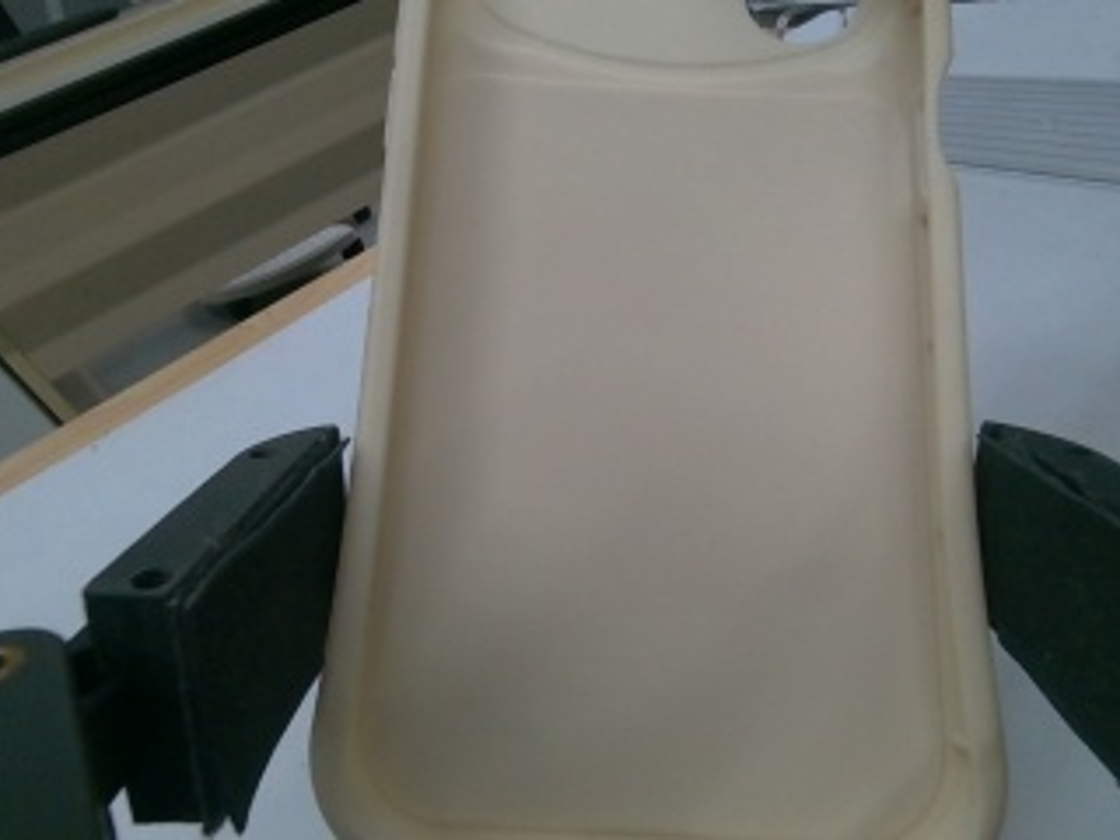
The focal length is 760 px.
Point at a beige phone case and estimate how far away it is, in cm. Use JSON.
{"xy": [663, 649], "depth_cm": 9.2}
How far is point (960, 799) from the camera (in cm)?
8.4
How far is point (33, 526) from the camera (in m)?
0.330
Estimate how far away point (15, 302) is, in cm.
119.6
